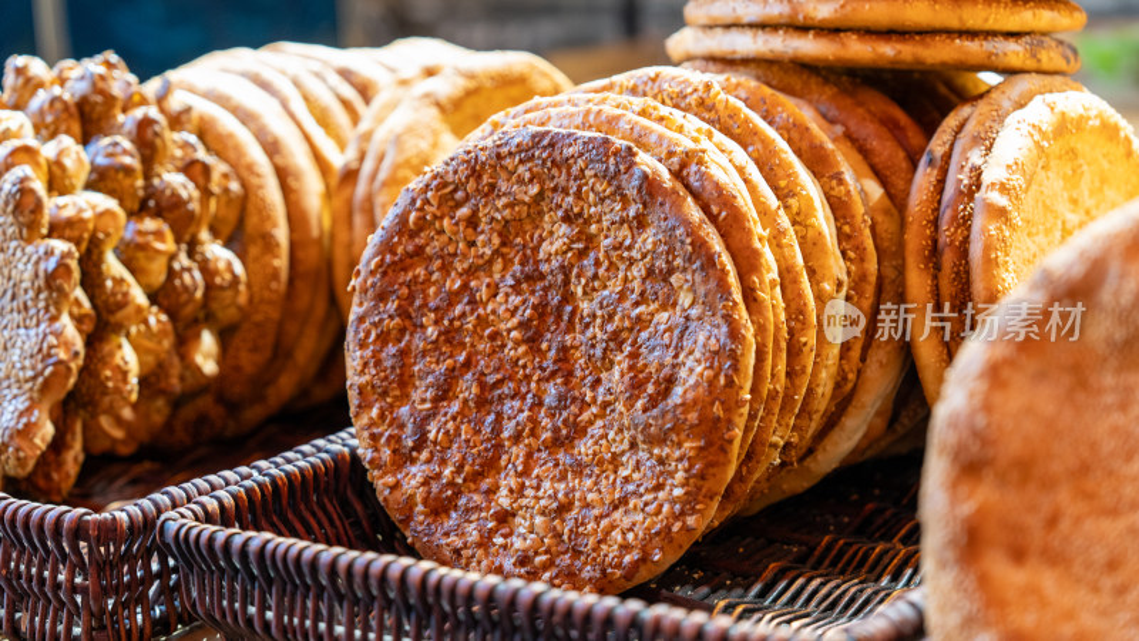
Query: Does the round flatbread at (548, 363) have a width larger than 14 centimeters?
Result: yes
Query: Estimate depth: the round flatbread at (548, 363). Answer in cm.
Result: 87.7 centimeters
